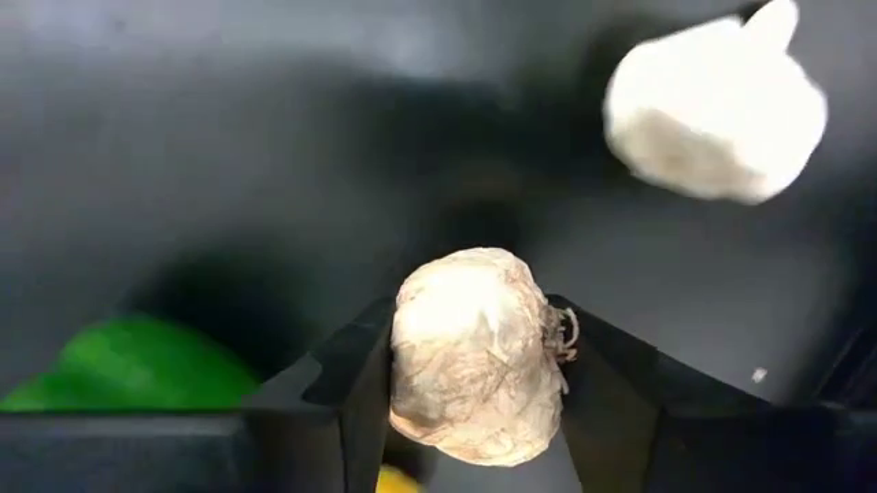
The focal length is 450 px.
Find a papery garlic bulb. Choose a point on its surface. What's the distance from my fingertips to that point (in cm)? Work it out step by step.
Where the fingertips would meet: pixel (480, 318), depth: about 10.9 cm
Papery garlic bulb: pixel (477, 352), depth: about 7.9 cm
Ahead = object depth - fingertip depth = 7.9 - 10.9 = -3.0 cm
Right of the fingertips: about -0.3 cm
Down from the fingertips: about 0.1 cm
Distance = sqrt(ahead^2 + right^2 + down^2) = sqrt((-3.0)^2 + (-0.3)^2 + 0.1^2) = 3.0 cm
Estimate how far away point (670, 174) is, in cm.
9.1
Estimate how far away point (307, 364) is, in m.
0.070
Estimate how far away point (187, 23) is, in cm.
10.8
